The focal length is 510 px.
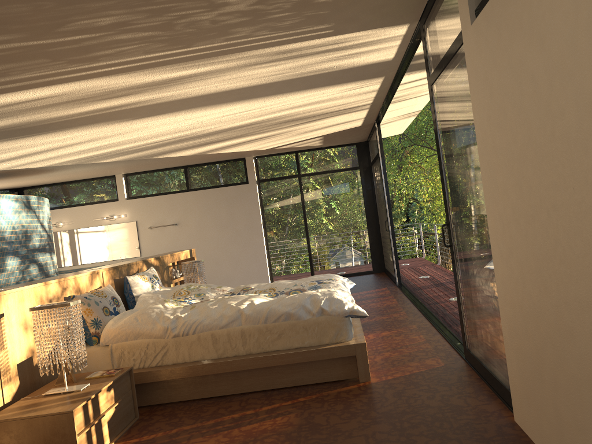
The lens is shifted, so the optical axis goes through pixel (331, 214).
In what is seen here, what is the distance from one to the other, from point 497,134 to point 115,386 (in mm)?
2665

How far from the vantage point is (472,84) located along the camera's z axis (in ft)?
8.42

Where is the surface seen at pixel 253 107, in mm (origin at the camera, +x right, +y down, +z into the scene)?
(-729, -994, 4765)

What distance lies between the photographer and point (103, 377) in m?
3.19

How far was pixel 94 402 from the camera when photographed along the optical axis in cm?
288

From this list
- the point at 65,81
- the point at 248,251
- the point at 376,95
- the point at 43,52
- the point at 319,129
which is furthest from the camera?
the point at 248,251

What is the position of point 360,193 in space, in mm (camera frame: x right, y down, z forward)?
(541, -395, 9633)

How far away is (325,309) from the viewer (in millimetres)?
3625

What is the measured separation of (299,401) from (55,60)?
243cm

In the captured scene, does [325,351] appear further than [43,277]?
No

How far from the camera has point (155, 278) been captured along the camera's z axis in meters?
4.90

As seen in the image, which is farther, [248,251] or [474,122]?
[248,251]

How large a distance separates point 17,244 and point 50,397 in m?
2.16

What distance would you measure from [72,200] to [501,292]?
9.14 metres

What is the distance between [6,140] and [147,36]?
5.58ft

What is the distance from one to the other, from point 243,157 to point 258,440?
7.18m

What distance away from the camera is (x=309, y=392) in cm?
345

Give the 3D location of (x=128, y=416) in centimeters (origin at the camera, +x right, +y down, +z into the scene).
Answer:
(-131, 130, 328)

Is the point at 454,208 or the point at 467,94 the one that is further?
the point at 454,208

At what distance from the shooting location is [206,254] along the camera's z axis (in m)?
9.53

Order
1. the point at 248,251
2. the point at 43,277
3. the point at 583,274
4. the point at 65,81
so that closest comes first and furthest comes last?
the point at 583,274, the point at 65,81, the point at 43,277, the point at 248,251

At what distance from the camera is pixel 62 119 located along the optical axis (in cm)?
355

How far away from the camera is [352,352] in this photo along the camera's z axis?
352 centimetres
